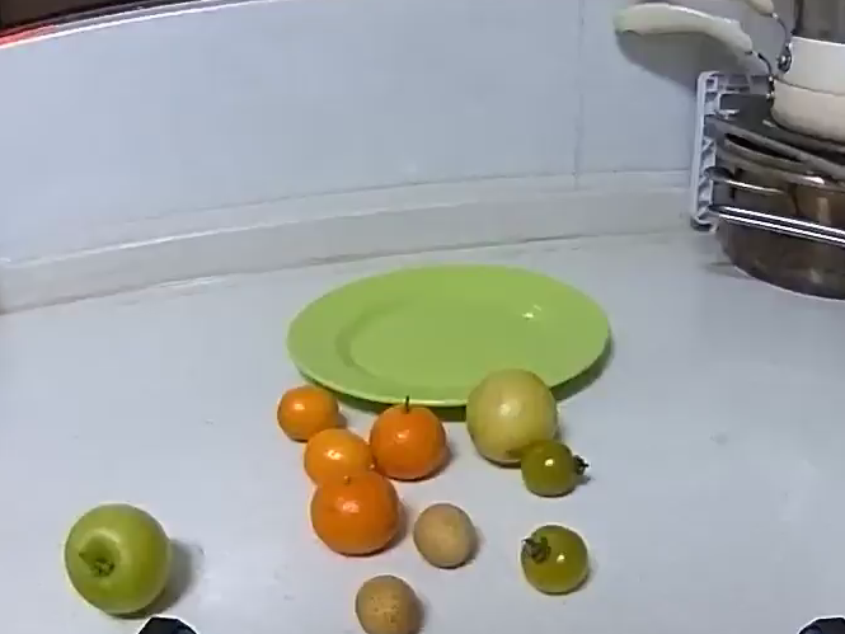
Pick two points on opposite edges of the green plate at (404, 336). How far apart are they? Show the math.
Real span ≈ 22.1 cm
Opposite edges: (289, 336), (609, 336)
Span in the image = 609 − 289 = 320 px
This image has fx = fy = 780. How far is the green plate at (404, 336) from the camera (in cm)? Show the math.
Depth = focal length × real span ÷ span in the image = 780 × 22.1 ÷ 320 = 53.9 cm
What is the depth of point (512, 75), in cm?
68.4
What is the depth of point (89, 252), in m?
0.639
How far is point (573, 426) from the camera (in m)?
0.461
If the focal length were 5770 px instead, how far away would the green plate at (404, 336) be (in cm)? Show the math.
Depth = focal length × real span ÷ span in the image = 5770 × 22.1 ÷ 320 = 398.5 cm
